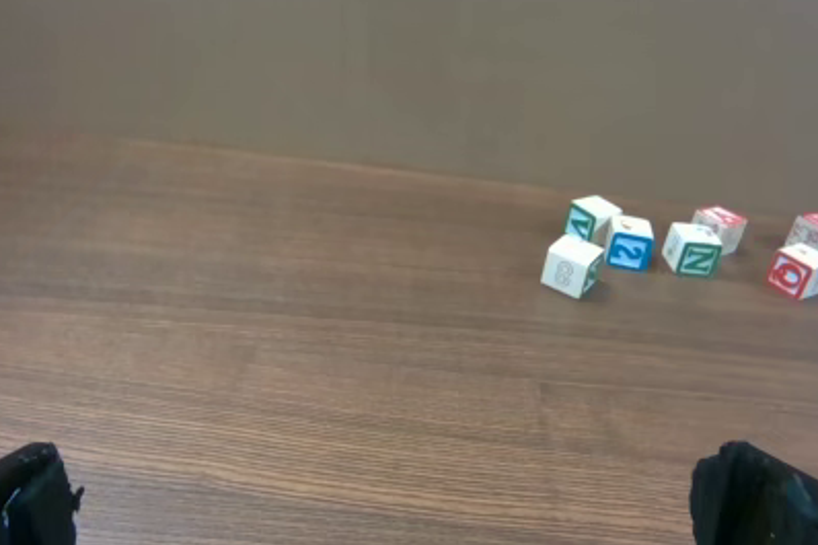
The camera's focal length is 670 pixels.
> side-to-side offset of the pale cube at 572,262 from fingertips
Right by 12.1 cm.
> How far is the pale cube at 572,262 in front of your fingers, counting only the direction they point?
33.5 cm.
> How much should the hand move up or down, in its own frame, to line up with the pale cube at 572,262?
Down by 14.2 cm.
